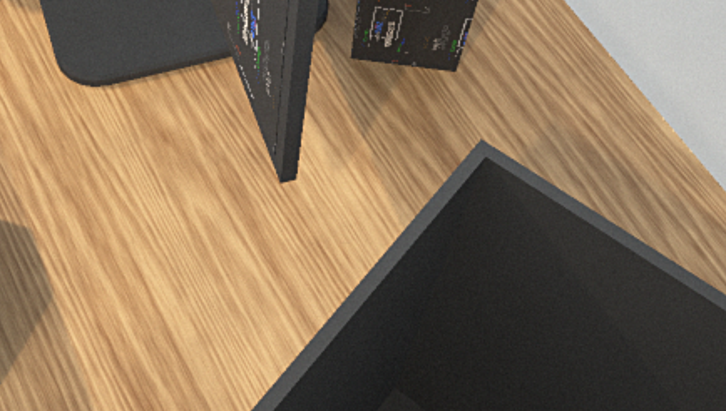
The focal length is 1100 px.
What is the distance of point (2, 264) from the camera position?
1.875ft

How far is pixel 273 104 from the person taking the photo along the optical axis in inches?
18.97

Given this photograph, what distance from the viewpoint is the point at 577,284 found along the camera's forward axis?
39.6 cm

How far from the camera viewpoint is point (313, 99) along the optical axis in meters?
0.648

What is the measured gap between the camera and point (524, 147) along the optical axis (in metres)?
0.647

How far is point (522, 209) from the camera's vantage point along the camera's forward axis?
38.4 cm

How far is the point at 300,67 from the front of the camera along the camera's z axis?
1.437 feet

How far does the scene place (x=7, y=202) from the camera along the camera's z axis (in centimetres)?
59.0
